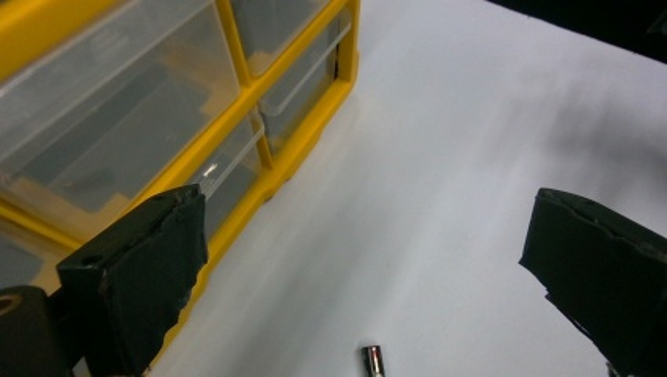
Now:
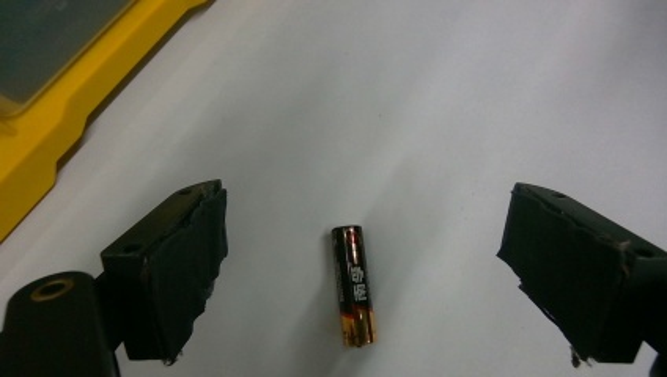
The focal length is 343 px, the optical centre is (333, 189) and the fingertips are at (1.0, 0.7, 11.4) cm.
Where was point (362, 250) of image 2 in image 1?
[381, 362]
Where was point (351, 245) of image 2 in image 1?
[374, 360]
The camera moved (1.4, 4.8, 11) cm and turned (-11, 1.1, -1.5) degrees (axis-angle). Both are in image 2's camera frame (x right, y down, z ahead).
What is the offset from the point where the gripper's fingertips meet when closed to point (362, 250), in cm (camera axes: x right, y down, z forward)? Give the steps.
Same point in image 1: (381, 362)
Lens distortion: small
With the camera's turn undone = (381, 362) rotated by (11, -1.1, 1.5) degrees = (368, 287)
Shift in y = 287 − 250 = 37 px
Pixels from centre = 287 − 189 = 98 px
Depth = (focal length × move down − pixels from centre × move ahead) / shift = (343 × 4.8 − 98 × 11) / 37 = (1646.4 − 1078) / 37 = 568.4 / 37 = 15.4 cm
Right of the camera = (x − centre x) × depth / focal length = (362 − 333) × 15.4 / 343 = 1.3 cm
Down from the camera = (y − centre y) × depth / focal length = (250 − 189) × 15.4 / 343 = 2.7 cm
Offset = (right, down, depth) − fingertips = (1.3, 2.7, 15.4) − (1.0, 0.7, 11.4) = (0.3, 2.0, 4.0) cm
Between the fingers? no
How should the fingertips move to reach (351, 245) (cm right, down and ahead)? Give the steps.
Same point in image 1: (374, 360)
Lens distortion: small
With the camera's turn undone = (374, 360) rotated by (11, -1.1, 1.5) degrees = (361, 285)
Shift in y = 285 − 245 = 40 px
Pixels from centre = 285 − 189 = 96 px
Depth = (focal length × move down − pixels from centre × move ahead) / shift = (343 × 4.8 − 96 × 11) / 40 = (1646.4 − 1056) / 40 = 590.4 / 40 = 14.8 cm
Right of the camera = (x − centre x) × depth / focal length = (351 − 333) × 14.8 / 343 = 0.8 cm
Down from the camera = (y − centre y) × depth / focal length = (245 − 189) × 14.8 / 343 = 2.4 cm
Offset = (right, down, depth) − fingertips = (0.8, 2.4, 14.8) − (1.0, 0.7, 11.4) = (-0.2, 1.7, 3.4) cm
Between the fingers? no
